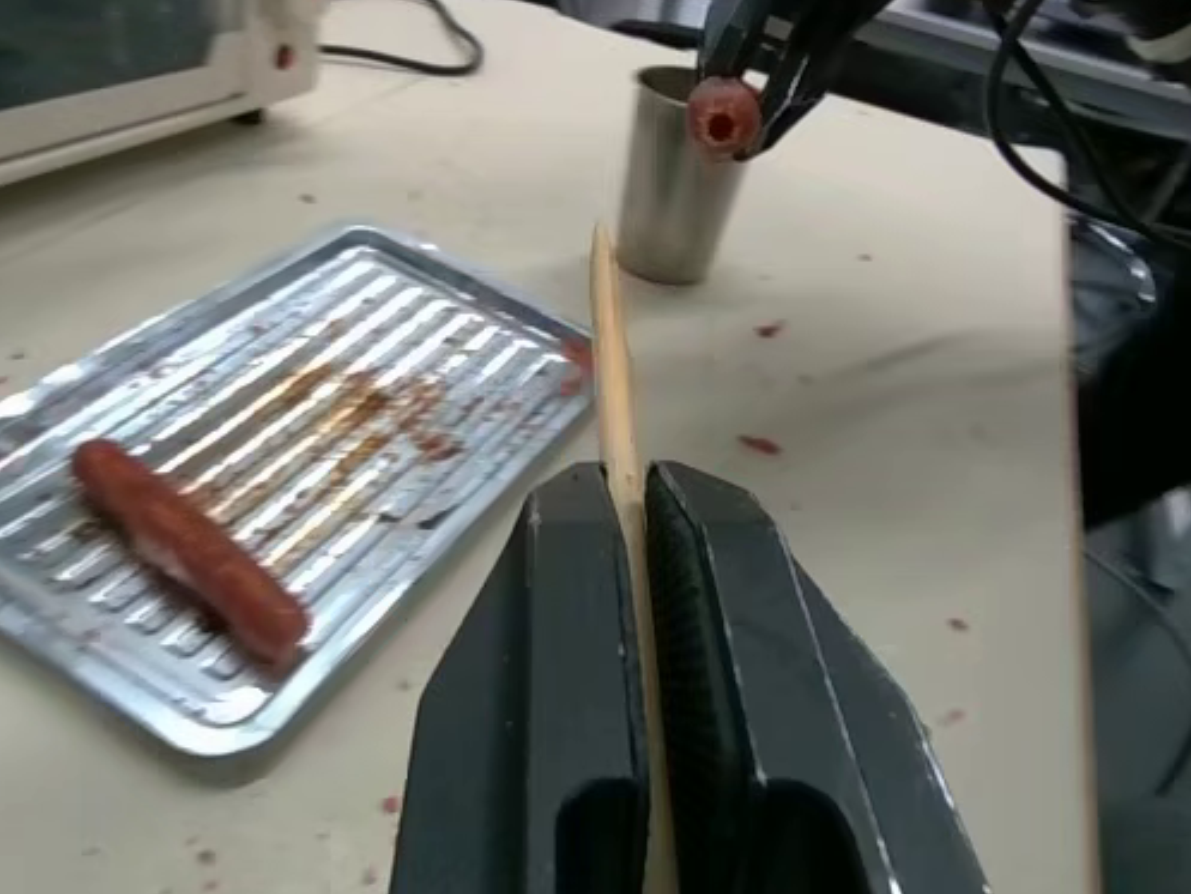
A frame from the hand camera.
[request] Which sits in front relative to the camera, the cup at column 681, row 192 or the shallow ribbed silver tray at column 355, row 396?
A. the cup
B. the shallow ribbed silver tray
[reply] B
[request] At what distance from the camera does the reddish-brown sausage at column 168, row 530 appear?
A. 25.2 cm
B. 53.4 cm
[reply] A
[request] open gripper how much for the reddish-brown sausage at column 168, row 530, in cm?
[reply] 1.8 cm
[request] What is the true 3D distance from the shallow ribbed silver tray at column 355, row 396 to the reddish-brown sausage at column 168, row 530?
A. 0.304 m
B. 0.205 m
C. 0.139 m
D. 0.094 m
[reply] D
